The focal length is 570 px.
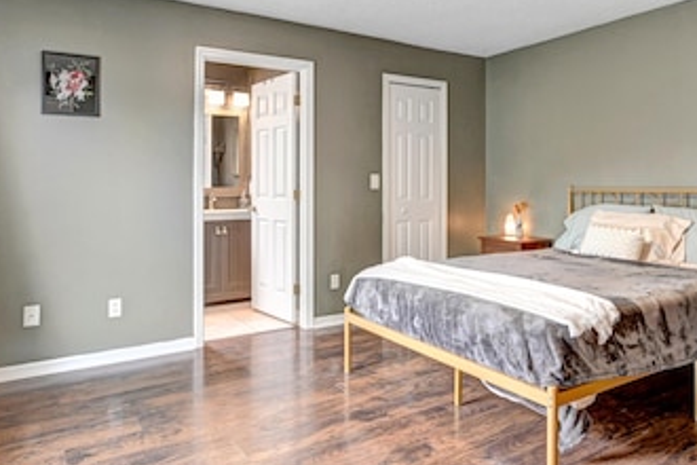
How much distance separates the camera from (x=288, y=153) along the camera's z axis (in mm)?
4791

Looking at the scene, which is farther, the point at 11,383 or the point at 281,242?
the point at 281,242

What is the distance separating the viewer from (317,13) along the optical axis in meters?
4.22

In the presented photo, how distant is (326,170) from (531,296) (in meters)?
2.55

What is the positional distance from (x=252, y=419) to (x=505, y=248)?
9.13 ft

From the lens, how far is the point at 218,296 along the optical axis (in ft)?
18.5

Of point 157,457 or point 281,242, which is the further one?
point 281,242

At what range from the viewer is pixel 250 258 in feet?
18.8

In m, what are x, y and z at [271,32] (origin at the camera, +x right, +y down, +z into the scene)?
(-0.57, -1.54, 4.37)

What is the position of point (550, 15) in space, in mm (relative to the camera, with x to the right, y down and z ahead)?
(1554, -1667, 4111)

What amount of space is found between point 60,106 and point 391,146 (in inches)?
99.8

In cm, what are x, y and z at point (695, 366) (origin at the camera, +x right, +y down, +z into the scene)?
(172, 66, 266)

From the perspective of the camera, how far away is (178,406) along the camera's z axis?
317 cm

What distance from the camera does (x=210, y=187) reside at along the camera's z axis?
612cm

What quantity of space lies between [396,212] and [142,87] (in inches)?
89.9

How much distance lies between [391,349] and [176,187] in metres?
1.88

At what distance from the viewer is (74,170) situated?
3816 millimetres

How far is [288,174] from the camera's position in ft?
15.8

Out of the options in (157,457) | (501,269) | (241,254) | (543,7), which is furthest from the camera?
(241,254)

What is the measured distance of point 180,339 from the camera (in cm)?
418

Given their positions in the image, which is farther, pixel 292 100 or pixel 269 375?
pixel 292 100

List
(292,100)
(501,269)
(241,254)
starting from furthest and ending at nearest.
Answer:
1. (241,254)
2. (292,100)
3. (501,269)

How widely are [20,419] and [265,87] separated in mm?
3153
